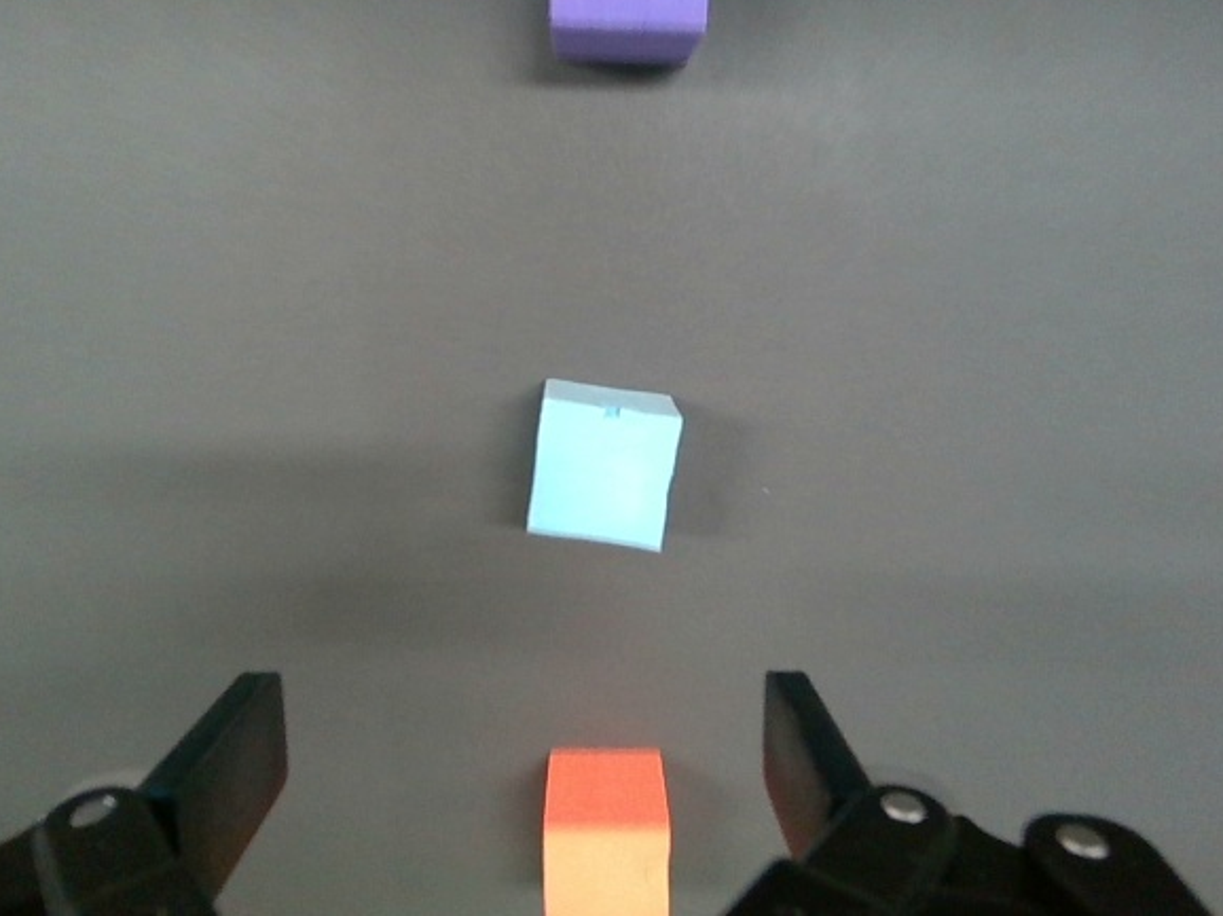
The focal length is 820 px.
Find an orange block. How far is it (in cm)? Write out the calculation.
Pixel: (606, 819)
Edge pixels: (544, 832), (669, 832)
Size in pixels = 669 - 544 = 125 px
Actual size ≈ 5.9 cm
Depth = focal length * actual size / size in pixels = 820 * 5.9 / 125 = 38.7 cm
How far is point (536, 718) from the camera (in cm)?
43.5
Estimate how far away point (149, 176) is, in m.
0.39
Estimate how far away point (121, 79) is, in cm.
37.6
